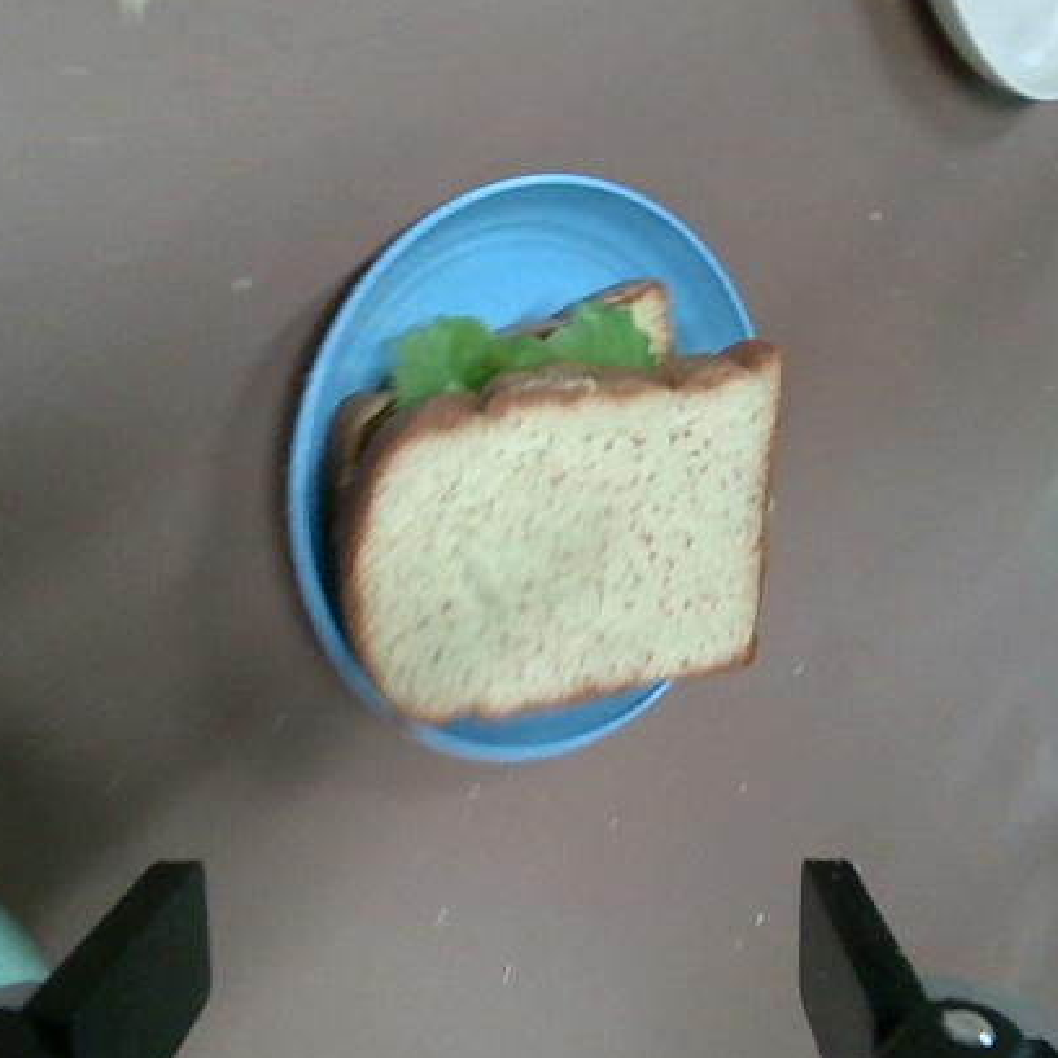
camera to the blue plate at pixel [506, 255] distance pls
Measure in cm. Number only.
34.3
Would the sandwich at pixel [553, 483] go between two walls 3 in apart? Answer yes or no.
No.
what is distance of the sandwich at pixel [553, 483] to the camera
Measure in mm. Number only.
301
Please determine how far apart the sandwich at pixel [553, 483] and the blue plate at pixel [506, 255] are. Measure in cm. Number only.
9.0
